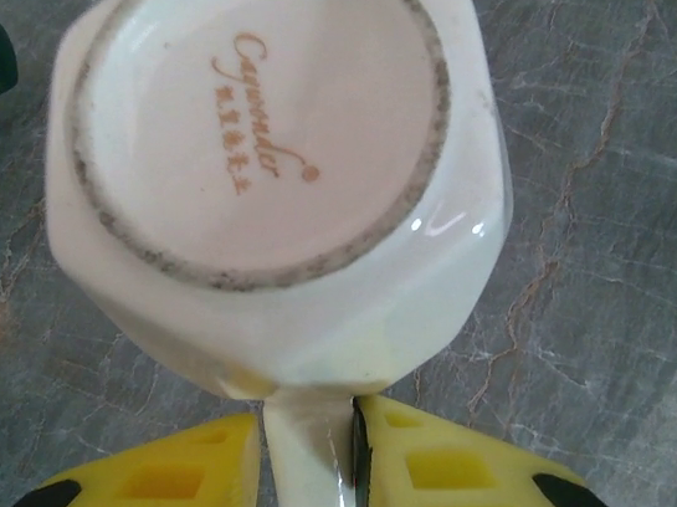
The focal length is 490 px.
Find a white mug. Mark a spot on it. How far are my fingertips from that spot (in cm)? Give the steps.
Where the fingertips would meet: at (304, 421), depth ≈ 9.4 cm
White mug: at (281, 187), depth ≈ 5.8 cm
Ahead = object depth - fingertip depth = 5.8 - 9.4 = -3.6 cm
Right of the fingertips ≈ -0.3 cm
Down from the fingertips ≈ -4.1 cm
Distance = √(ahead² + right² + down²) = √((-3.6)² + (-0.3)² + (-4.1)²) = 5.5 cm
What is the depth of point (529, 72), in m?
0.172
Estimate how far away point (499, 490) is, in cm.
6.0
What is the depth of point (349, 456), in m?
0.087
